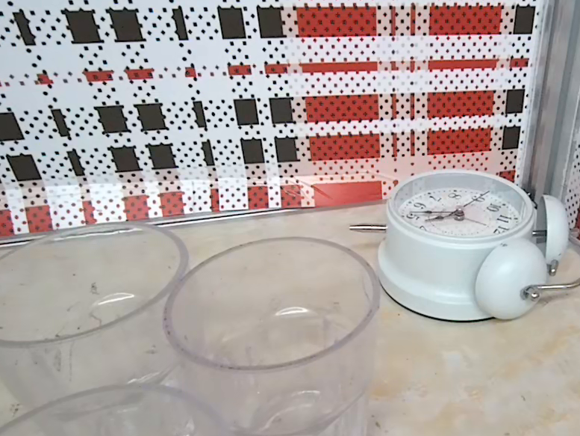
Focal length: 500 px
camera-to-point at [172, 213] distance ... 52.2 cm
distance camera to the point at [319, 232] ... 43.6 cm
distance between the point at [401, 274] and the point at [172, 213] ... 26.3 cm
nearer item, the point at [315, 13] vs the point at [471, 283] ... the point at [471, 283]
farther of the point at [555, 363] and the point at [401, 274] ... the point at [401, 274]
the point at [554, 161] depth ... 47.1 cm
